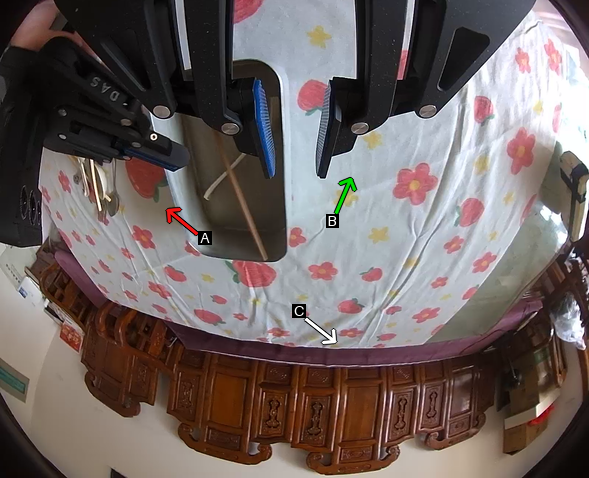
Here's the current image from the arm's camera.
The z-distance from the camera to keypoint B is 24 centimeters.
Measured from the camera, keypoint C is 51 centimeters away.
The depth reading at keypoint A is 29 centimeters.
